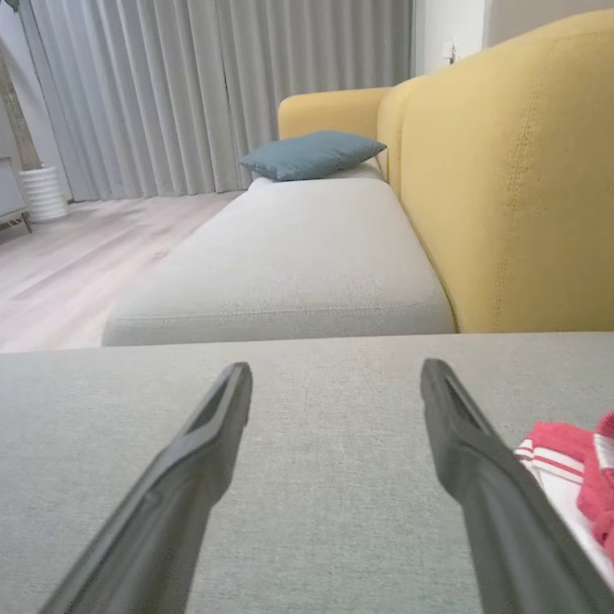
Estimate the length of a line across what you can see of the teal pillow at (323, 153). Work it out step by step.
Real size ≈ 52.6 cm
Edge pixels: (252, 170), (377, 141)
Apparent size = sqrt((377 - 252)^2 + (170 - 141)^2) = 128 px
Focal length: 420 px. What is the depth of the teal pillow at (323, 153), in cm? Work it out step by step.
Distance = focal length * real size / apparent size = 420 * 52.6 / 128 = 172.6 cm
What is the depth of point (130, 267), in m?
1.957
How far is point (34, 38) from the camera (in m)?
3.183
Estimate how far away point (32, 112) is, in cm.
324.1
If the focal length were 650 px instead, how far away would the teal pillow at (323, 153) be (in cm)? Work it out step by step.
Distance = focal length * real size / apparent size = 650 * 52.6 / 128 = 267.1 cm
